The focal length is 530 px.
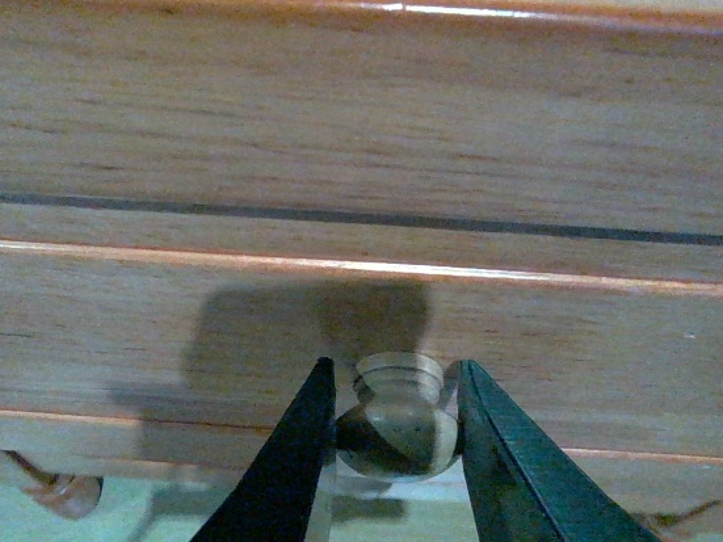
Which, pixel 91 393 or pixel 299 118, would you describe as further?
pixel 91 393

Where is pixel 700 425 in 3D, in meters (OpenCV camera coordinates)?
(0.078, 0.036, 0.122)

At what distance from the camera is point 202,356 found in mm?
104

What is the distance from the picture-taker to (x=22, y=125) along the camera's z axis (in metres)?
0.062

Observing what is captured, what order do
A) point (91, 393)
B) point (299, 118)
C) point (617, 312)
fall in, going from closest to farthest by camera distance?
point (299, 118)
point (617, 312)
point (91, 393)

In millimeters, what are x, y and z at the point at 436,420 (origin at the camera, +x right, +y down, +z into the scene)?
(13, 25, 88)

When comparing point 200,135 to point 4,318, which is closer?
point 200,135

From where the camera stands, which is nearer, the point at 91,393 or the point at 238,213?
the point at 238,213

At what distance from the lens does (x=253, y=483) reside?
6.8 centimetres

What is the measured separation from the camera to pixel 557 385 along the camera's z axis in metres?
0.107

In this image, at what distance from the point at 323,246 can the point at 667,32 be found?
0.048 m

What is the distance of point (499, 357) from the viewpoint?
0.325ft

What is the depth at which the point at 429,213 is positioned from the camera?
0.071 meters

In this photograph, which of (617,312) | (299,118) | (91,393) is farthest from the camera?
(91,393)

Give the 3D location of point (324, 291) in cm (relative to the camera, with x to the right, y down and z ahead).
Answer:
(-0.6, 0.3, 8.6)

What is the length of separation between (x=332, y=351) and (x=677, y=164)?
0.205 feet

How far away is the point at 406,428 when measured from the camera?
0.286 ft

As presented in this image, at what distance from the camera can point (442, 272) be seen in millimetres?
82

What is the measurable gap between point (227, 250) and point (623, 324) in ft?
0.219

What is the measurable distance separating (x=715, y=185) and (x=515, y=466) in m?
0.044

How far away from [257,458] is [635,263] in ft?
0.202

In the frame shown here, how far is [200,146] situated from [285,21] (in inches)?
0.74

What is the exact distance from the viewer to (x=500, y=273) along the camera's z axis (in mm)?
82
